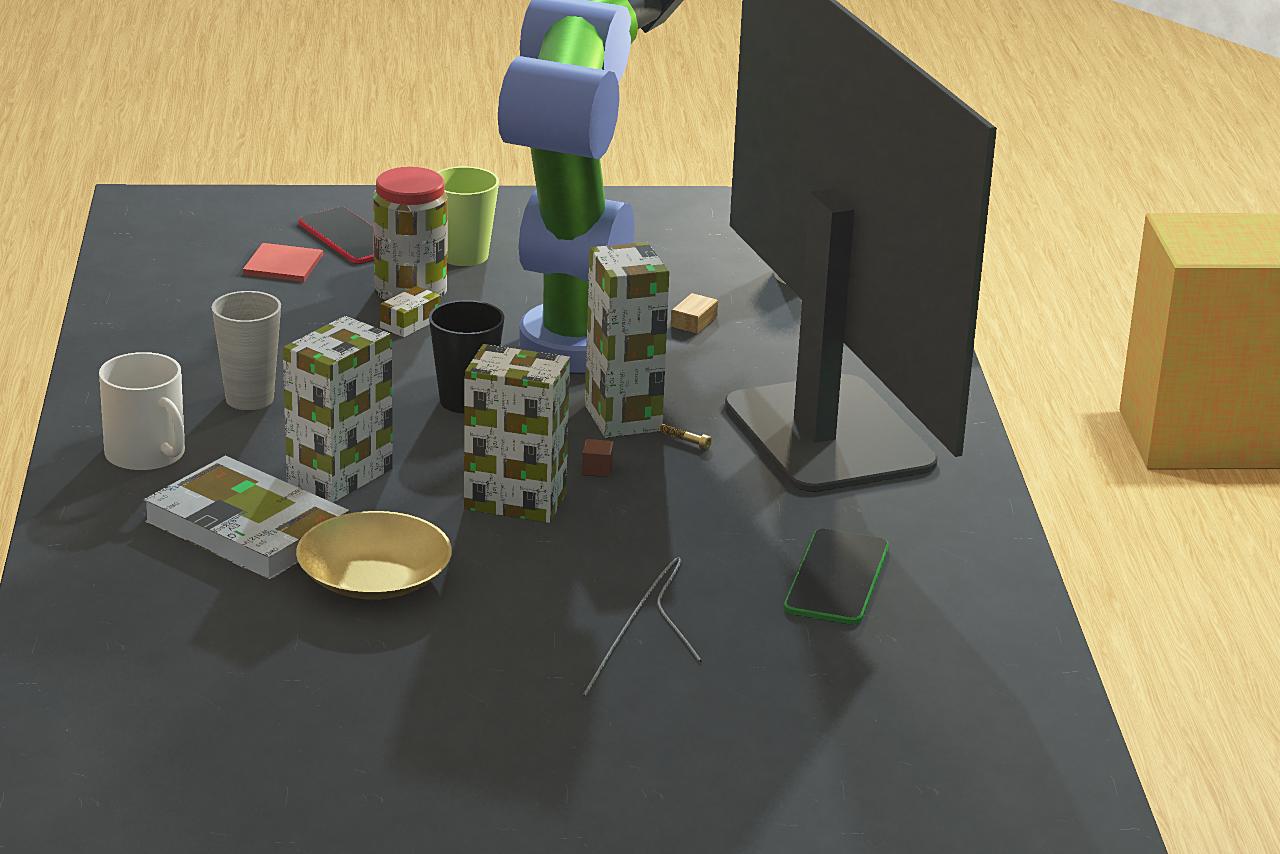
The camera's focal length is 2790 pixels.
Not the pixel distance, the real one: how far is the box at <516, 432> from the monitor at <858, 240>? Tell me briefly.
Best guess: 0.41 metres.
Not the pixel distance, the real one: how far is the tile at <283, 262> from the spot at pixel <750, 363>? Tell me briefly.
Best guess: 0.59 metres.
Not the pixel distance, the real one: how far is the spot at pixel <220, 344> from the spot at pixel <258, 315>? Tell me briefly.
Best guess: 0.06 metres.
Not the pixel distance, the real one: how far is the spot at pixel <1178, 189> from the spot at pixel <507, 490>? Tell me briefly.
Best guess: 2.99 metres.
